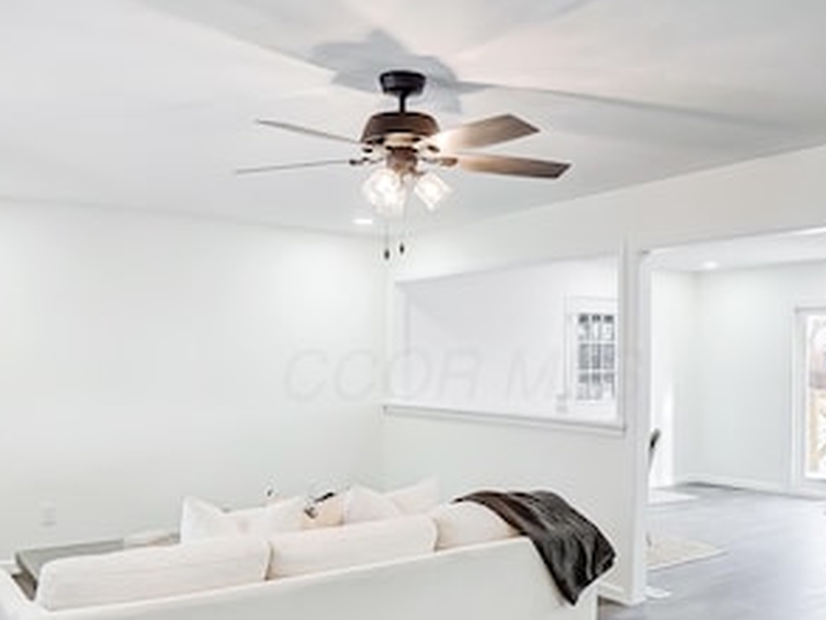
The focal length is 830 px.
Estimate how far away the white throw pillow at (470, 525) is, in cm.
362.9
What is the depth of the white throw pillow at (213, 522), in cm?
329.9
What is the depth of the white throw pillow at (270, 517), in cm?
338.9
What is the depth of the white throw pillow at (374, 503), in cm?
367.0
